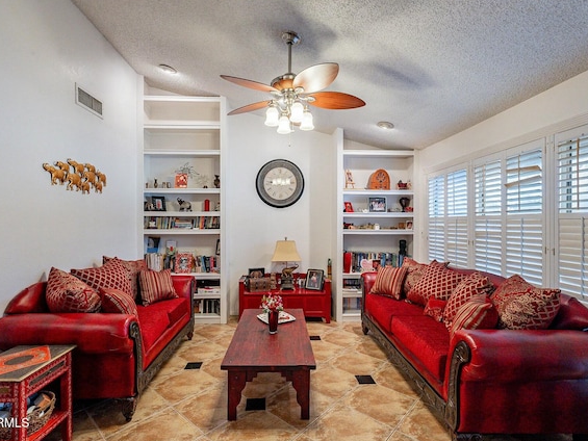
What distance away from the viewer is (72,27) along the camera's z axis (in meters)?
2.83

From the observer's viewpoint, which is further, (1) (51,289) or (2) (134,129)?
(2) (134,129)

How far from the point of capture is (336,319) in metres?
4.55

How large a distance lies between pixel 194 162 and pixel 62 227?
7.24ft

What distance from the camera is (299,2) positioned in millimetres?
2188

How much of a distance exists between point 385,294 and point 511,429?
1902 mm

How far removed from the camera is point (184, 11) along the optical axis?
2617 millimetres

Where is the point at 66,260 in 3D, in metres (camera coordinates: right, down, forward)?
(-2.02, 0.36, 2.75)

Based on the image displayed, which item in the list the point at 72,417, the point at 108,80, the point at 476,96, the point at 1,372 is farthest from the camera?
the point at 108,80

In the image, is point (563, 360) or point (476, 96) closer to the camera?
point (563, 360)

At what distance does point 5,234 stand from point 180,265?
2.35 meters

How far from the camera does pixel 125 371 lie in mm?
2135

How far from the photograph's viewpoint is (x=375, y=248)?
4.97 meters

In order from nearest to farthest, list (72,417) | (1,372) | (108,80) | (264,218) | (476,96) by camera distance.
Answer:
(1,372) < (72,417) < (476,96) < (108,80) < (264,218)

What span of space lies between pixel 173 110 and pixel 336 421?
4.39 m

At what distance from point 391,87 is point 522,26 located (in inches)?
47.3

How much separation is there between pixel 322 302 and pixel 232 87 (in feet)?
10.1

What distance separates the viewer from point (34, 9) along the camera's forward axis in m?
2.40

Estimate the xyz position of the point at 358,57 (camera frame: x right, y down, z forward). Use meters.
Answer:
(0.54, -1.37, 2.68)

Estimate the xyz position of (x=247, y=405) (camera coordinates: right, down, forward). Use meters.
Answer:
(-0.36, 1.41, 2.40)

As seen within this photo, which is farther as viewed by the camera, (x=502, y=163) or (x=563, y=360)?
(x=502, y=163)

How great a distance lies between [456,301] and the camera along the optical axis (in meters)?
2.63

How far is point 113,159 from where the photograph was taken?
3.58 meters
